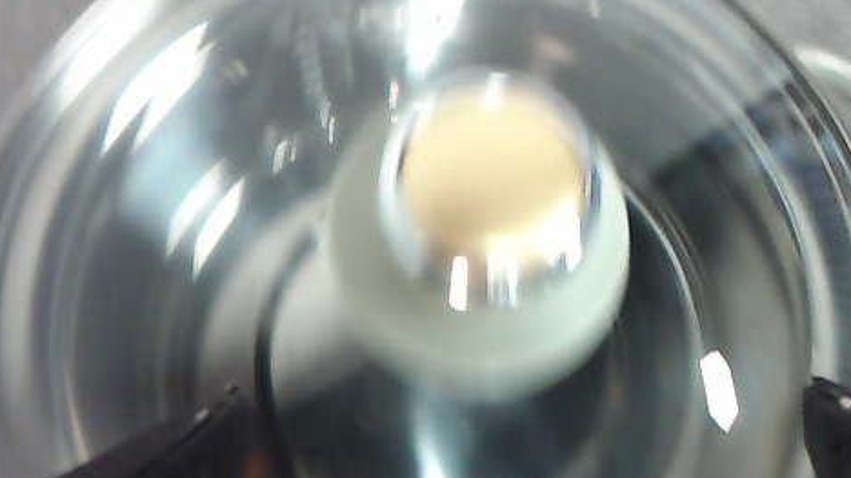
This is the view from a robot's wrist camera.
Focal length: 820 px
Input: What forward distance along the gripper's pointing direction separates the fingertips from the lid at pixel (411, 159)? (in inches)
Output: 2.2 in
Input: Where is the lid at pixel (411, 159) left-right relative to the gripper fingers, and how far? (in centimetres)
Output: left by 2.5 cm
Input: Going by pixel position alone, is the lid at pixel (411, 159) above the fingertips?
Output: yes
